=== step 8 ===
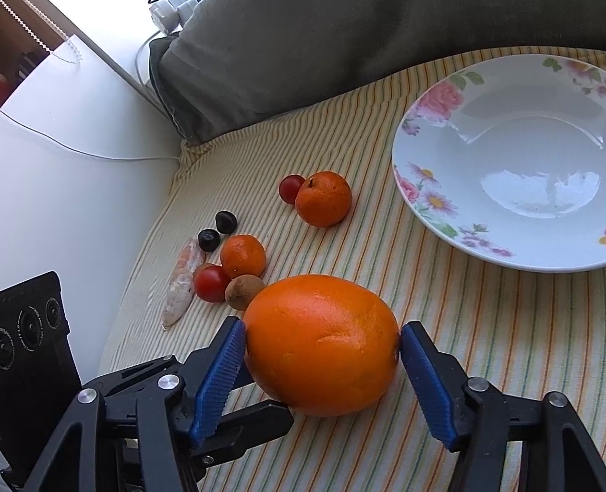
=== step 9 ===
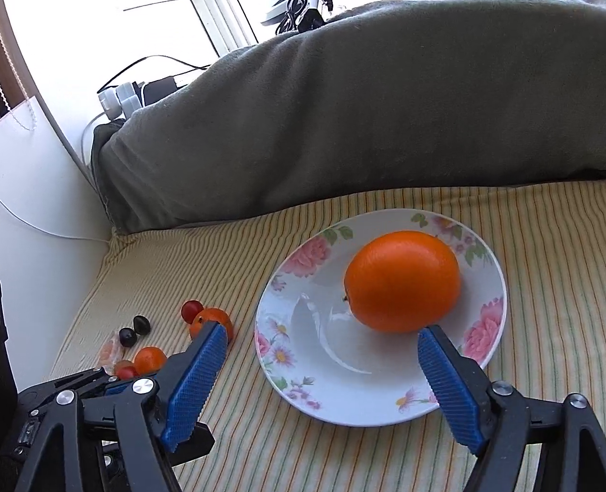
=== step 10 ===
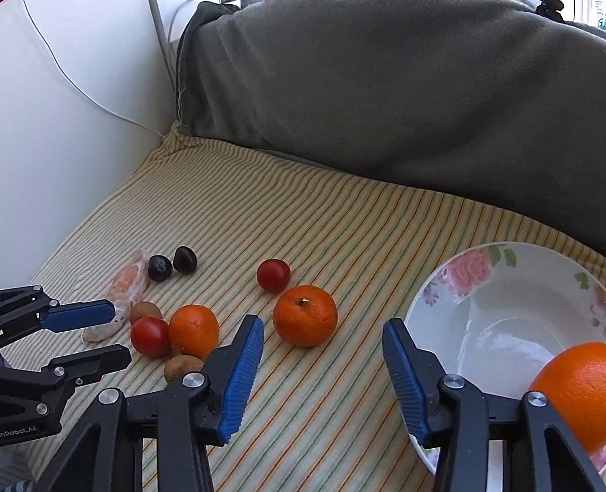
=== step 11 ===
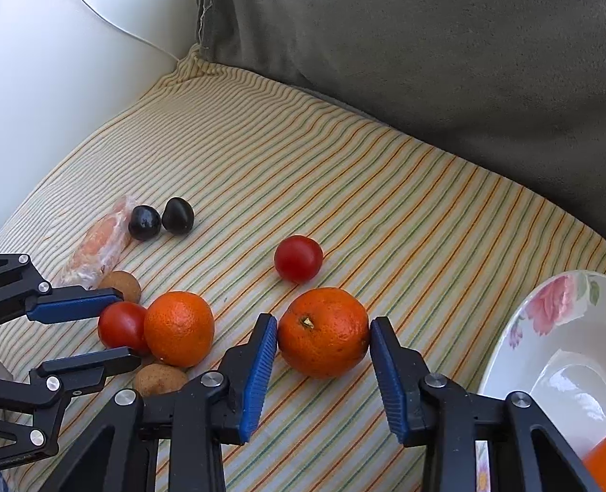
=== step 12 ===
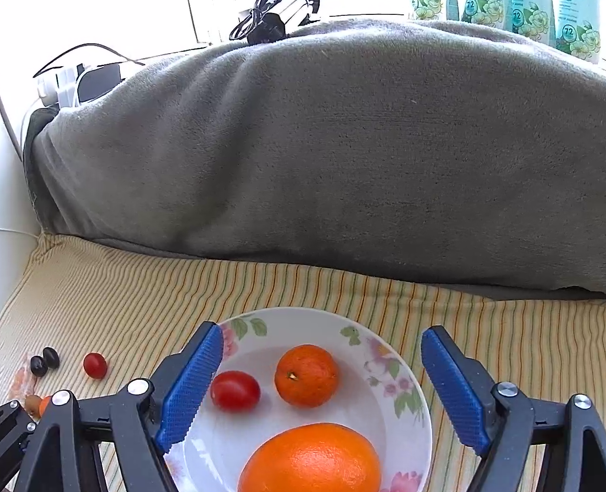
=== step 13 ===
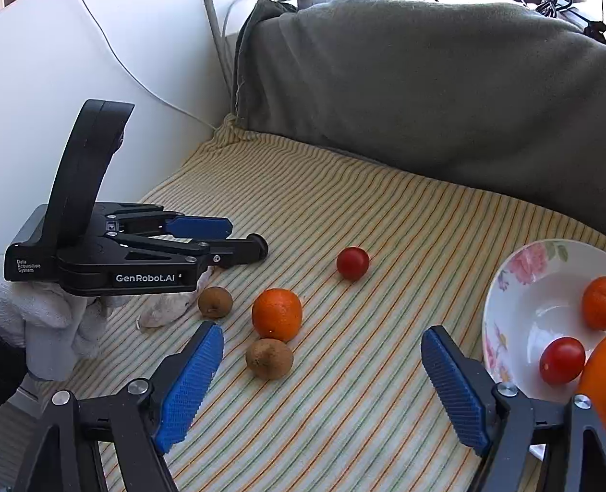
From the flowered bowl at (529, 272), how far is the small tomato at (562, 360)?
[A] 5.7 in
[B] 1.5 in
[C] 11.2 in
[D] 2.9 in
D
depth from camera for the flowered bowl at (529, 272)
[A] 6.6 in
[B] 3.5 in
A
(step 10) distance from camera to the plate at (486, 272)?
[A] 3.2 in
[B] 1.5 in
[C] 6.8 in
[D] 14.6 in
C
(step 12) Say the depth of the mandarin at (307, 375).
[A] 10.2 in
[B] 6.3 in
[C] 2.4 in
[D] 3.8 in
B
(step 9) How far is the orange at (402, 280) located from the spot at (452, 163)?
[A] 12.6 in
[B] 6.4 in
B
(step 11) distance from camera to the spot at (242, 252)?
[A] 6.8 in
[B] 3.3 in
A
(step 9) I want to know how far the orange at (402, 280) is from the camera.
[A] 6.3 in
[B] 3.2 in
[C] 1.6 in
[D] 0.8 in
A
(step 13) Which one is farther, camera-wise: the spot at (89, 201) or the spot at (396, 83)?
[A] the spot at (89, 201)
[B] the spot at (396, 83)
B
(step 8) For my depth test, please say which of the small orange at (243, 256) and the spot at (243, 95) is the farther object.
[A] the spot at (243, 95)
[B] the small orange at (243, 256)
A
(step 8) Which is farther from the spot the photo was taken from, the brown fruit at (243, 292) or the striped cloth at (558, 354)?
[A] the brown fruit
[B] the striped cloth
A
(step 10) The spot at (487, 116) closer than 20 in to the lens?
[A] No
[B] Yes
B
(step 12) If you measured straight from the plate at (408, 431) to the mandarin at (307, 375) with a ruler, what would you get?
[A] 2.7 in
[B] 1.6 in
A
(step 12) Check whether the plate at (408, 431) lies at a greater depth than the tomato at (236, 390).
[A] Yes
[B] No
B
